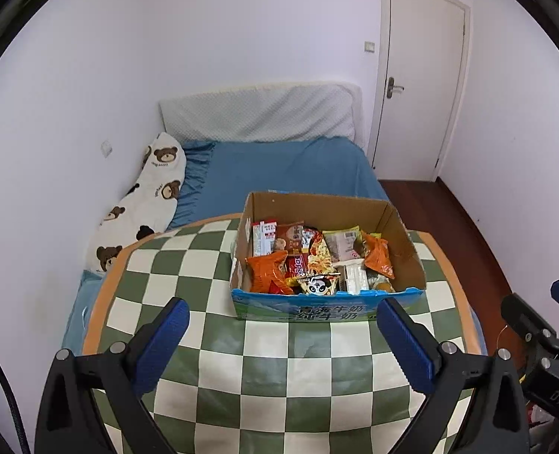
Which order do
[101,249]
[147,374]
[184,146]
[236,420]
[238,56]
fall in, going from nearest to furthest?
[147,374] < [236,420] < [101,249] < [238,56] < [184,146]

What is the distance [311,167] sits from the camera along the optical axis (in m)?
1.343

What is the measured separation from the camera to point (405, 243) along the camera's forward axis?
1.380ft

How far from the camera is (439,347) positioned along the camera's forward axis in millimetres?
62

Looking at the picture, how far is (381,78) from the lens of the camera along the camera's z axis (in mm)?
1339

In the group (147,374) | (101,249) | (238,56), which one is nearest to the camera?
(147,374)

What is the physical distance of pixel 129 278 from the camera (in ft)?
1.418

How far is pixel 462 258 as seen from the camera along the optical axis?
1.343 metres

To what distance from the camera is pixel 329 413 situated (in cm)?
28.7

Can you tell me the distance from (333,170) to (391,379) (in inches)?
46.40

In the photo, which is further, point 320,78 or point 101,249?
point 320,78

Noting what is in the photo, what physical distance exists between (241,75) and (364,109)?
96.3 cm

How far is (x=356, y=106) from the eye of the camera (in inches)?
58.51

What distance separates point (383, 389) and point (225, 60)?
1821 mm

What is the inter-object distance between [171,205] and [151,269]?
77.2cm

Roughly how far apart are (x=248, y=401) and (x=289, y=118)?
5.387 feet

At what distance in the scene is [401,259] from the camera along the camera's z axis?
42.7 centimetres

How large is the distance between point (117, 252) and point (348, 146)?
153.7cm

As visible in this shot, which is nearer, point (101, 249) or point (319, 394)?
point (319, 394)

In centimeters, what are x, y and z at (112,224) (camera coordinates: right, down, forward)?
(-80.7, -1.6, 89.5)

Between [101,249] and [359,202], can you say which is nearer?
[359,202]

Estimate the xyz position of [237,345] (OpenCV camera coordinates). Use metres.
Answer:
(-0.074, 0.208, 0.364)

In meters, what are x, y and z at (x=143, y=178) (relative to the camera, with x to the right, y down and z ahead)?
(-0.808, -0.291, 1.175)
